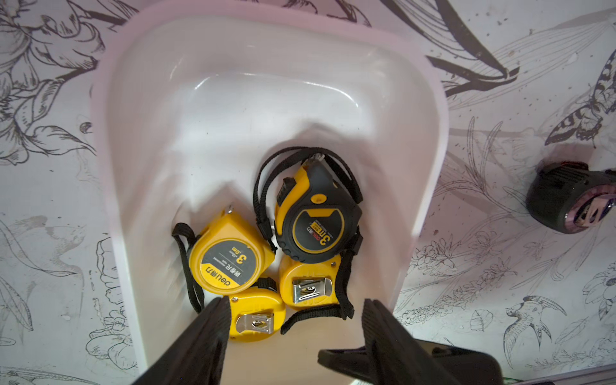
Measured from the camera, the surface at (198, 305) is 18.9 centimeters away.
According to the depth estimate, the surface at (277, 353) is 18.7 centimeters from the camera.
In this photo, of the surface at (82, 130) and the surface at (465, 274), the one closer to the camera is the surface at (82, 130).
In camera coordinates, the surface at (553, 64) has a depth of 17.4 centimeters.
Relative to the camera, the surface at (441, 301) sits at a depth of 25.7 centimeters.
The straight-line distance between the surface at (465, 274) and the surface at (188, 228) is 29.3 centimeters.
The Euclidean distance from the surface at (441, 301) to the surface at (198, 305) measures 26.9 centimeters.
